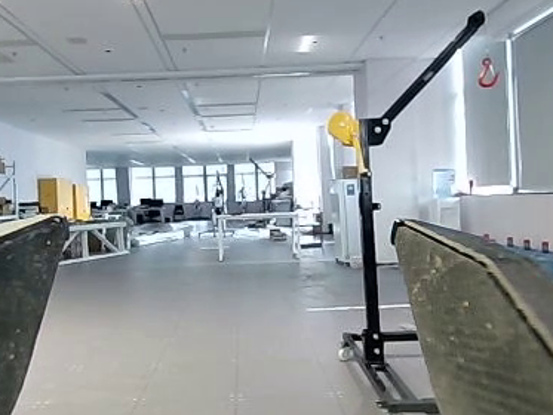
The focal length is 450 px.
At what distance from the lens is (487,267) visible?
0.224 feet

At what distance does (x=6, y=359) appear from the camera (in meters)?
0.07

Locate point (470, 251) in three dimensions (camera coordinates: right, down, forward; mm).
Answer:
(30, 7, 73)

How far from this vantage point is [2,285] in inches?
2.75

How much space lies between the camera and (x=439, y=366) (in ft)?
0.27

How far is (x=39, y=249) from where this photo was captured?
82 millimetres

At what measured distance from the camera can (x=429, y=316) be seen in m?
0.09

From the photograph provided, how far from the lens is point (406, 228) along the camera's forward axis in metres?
0.09

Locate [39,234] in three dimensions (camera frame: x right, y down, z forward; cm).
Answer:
(-4.5, 0.5, 8.2)

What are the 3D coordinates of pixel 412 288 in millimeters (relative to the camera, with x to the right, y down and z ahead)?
(27, 16, 92)

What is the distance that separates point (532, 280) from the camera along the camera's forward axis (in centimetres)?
6.6

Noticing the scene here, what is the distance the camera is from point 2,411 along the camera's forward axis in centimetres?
7.1
